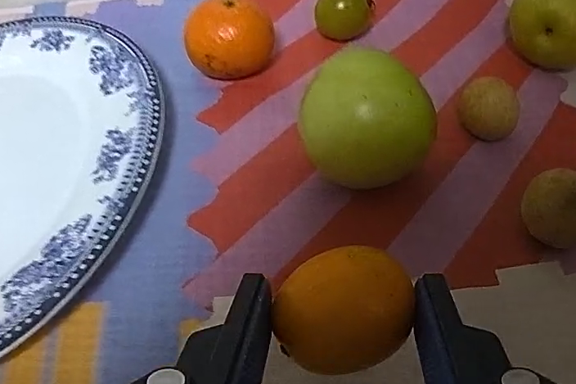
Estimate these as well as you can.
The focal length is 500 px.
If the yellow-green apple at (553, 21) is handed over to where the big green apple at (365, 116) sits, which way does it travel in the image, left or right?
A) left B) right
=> A
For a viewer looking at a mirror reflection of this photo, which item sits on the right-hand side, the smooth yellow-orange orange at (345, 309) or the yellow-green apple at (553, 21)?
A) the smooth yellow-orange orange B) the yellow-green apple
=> A
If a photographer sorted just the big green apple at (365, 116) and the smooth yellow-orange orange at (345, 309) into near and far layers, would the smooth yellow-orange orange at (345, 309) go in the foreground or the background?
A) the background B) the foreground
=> B
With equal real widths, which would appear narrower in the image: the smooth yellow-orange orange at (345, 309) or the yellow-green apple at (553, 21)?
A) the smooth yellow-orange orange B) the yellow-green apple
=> B
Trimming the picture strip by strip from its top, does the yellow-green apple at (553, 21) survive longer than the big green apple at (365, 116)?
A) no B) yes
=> A
